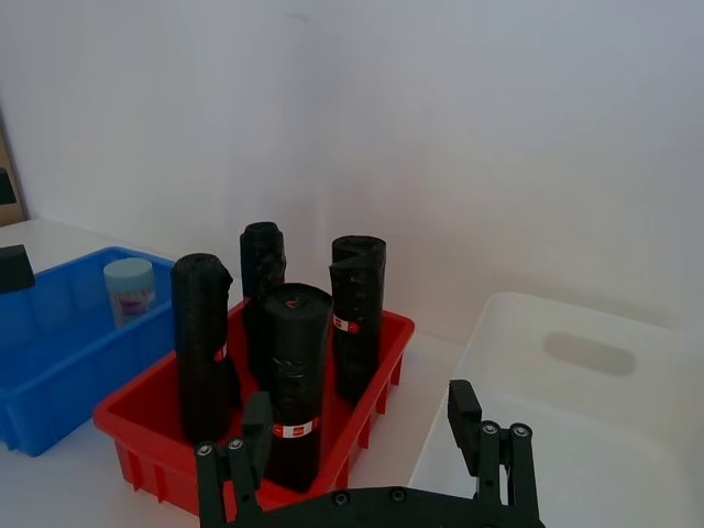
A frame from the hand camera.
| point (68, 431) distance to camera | 364 mm |
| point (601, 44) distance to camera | 363 mm |
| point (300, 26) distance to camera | 468 mm |
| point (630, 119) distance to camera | 375 mm |
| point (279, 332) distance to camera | 266 mm |
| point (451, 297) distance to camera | 522 mm |
